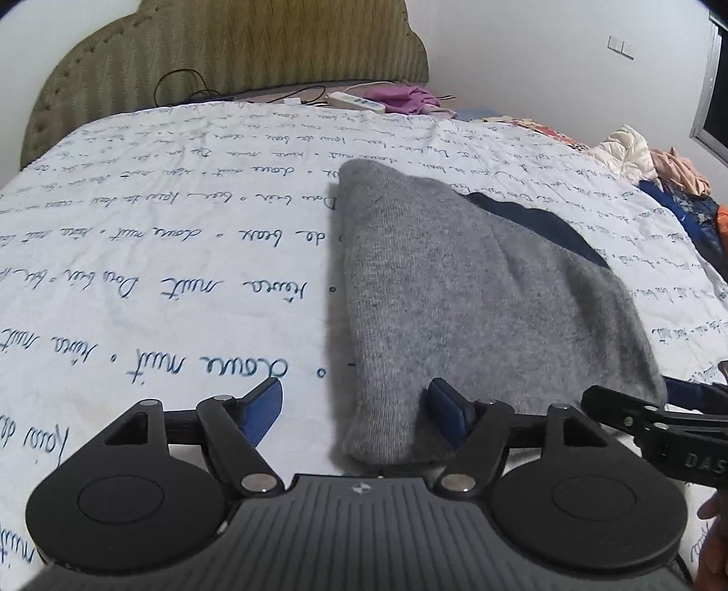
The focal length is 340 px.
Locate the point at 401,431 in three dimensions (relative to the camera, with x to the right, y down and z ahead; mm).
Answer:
(17, 50, 127)

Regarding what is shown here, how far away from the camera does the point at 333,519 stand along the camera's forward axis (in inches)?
1.86

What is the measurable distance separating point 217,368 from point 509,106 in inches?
84.20

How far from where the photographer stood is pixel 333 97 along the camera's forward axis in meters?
0.832

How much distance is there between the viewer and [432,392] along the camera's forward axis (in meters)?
0.134

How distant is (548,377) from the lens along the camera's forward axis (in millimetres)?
167

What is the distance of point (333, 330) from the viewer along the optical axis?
0.641 ft

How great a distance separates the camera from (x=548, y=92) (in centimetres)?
144.6

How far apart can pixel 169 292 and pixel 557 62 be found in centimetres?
217.1

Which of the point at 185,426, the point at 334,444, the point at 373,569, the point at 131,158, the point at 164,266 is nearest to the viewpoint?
the point at 373,569

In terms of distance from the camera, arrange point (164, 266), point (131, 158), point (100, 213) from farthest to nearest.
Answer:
point (131, 158)
point (100, 213)
point (164, 266)

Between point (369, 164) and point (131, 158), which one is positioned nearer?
point (369, 164)

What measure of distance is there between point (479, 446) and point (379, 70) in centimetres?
180.0

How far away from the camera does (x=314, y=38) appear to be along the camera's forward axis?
1.001 metres

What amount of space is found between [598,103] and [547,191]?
1663 mm

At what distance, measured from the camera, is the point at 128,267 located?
211mm

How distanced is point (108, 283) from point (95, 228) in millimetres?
98

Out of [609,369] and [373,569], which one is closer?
[373,569]

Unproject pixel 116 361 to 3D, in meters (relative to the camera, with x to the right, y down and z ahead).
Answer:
(-0.137, 0.032, 0.155)

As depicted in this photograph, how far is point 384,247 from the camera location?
19.7 centimetres

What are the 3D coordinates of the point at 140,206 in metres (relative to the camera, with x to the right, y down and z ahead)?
(-0.215, -0.097, 0.275)

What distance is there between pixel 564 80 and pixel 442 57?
77.9 centimetres

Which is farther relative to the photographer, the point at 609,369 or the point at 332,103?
the point at 332,103
